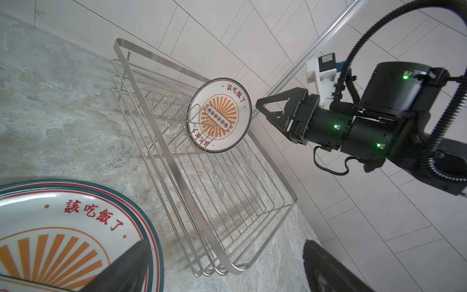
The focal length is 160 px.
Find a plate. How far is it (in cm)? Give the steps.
Position in the image: (219, 117)
Opposite edges: (215, 152), (224, 77)
Span in pixels = sqrt((224 - 215)^2 + (152 - 77)^2) = 76 px
Actual span ≈ 17.8 cm
Distance = focal length * actual span / span in pixels = 160 * 17.8 / 76 = 37.5 cm
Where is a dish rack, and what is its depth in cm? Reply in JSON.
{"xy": [227, 202], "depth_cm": 40.2}
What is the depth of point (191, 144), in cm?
43.6
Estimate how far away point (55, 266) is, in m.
0.15
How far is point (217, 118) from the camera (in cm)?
41.8
